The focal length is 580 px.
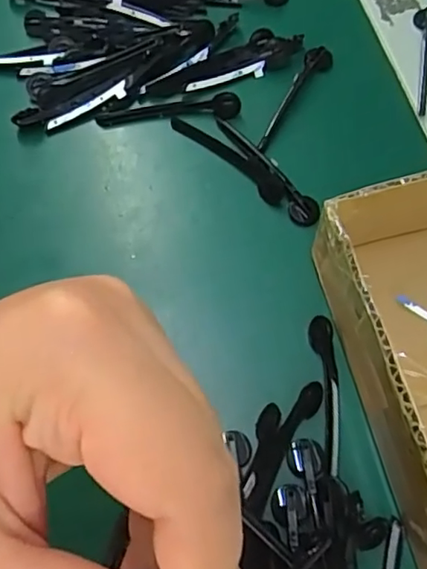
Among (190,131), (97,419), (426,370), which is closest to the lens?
(97,419)

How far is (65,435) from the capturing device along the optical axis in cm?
10.6

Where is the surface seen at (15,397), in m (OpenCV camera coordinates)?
(-0.036, 0.020, 0.107)

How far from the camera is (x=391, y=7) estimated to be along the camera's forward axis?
32.1 cm

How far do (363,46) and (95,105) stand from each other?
152 mm

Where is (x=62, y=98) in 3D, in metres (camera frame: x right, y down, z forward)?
(-0.078, -0.096, 0.297)

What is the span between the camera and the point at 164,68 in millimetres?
302

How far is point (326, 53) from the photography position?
1.005ft

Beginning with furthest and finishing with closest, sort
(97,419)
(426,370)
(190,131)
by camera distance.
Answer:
(190,131) → (426,370) → (97,419)

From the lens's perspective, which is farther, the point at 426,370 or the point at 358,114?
the point at 358,114

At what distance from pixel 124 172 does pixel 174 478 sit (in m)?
0.208

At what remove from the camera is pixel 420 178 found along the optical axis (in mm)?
221

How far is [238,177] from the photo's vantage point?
0.928 feet

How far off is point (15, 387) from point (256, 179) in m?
0.195

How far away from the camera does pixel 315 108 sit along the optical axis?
0.297 meters

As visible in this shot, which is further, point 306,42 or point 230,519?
point 306,42

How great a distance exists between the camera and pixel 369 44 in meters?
0.315

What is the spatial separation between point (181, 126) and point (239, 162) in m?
0.037

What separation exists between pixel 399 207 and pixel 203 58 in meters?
0.141

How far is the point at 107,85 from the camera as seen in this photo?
29.7cm

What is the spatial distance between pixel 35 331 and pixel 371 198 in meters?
0.156

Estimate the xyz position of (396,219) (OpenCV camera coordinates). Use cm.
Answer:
(8.0, -2.9, 24.8)
